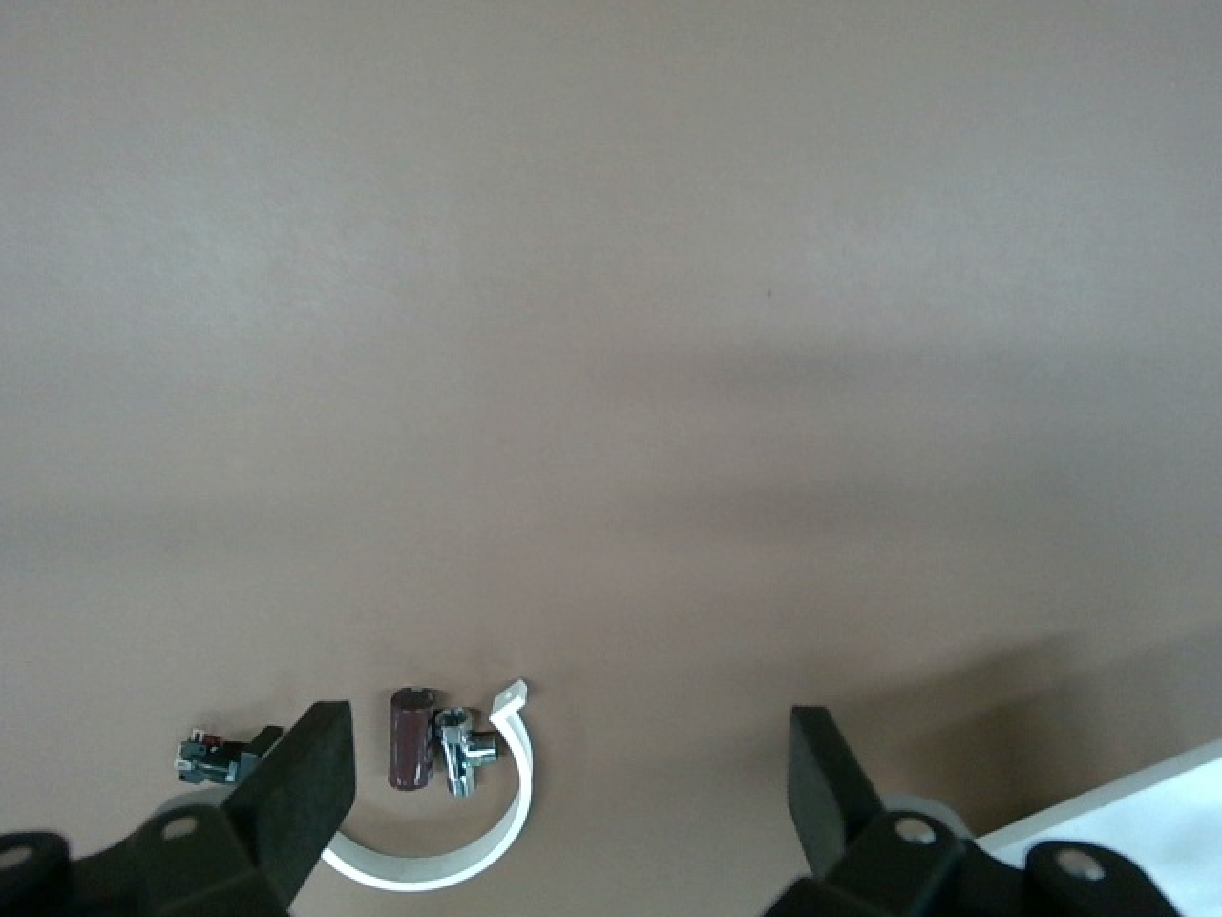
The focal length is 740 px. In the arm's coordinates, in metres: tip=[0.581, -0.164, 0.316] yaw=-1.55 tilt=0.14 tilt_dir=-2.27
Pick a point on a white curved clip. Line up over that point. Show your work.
White curved clip: pixel (392, 874)
Going straight down, the gripper lands at: (550, 475)
Gap right in the picture ≈ -0.121 m
Gap up in the picture ≈ -0.281 m
Picture right, in the arm's axes = (cos(yaw), sin(yaw)) = (cos(-1.55), sin(-1.55)) = (0.021, -1.000)
Picture up, in the arm's axes = (-sin(yaw), cos(yaw)) = (1.000, 0.021)
Move = gap right * picture right + gap up * picture up = -0.121 * (0.021, -1.000) + (-0.281) * (1.000, 0.021) = (-0.284, 0.115) m
New position = tip + move = (0.581, -0.164) + (-0.284, 0.115) = (0.297, -0.049) m
Length of the move = sqrt((-0.284)^2 + 0.115^2) = 0.306 m
Lined up to begin with (within 0.02 m)? 0.306 >= 0.02, so no
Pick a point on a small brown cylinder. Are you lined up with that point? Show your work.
Small brown cylinder: pixel (413, 705)
Going straight down, the gripper lands at: (550, 475)
Gap right in the picture ≈ -0.095 m
Gap up in the picture ≈ -0.148 m
Picture right, in the arm's axes = (cos(yaw), sin(yaw)) = (cos(-1.55), sin(-1.55)) = (0.021, -1.000)
Picture up, in the arm's axes = (-sin(yaw), cos(yaw)) = (1.000, 0.021)
Move = gap right * picture right + gap up * picture up = -0.095 * (0.021, -1.000) + (-0.148) * (1.000, 0.021) = (-0.150, 0.092) m
New position = tip + move = (0.581, -0.164) + (-0.150, 0.092) = (0.431, -0.072) m
Length of the move = sqrt((-0.150)^2 + 0.092^2) = 0.176 m
Lined up (within 0.02 m)? 0.176 >= 0.02, so no
